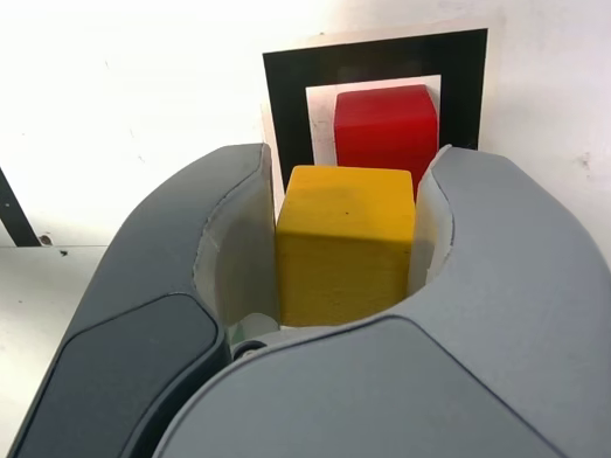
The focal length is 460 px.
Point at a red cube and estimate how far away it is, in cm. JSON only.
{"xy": [383, 125], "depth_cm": 18.2}
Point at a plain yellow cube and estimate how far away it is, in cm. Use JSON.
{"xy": [332, 264], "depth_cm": 12.0}
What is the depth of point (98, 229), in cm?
28.7
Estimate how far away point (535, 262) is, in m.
0.07
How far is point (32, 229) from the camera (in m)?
0.30
